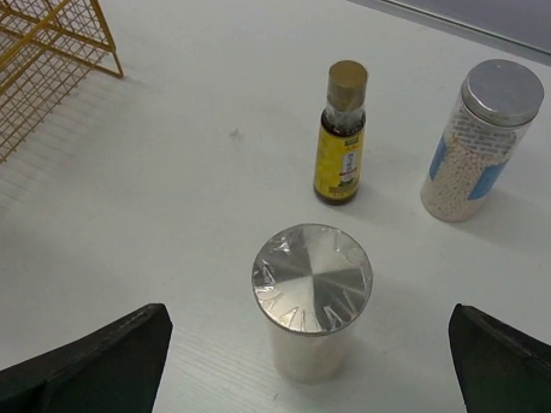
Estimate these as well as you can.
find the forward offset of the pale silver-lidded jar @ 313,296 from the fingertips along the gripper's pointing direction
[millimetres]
69 millimetres in the pointing direction.
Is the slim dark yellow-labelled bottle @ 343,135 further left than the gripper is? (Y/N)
N
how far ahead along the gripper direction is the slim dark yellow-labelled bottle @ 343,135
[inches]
I'd say 9.1 inches.
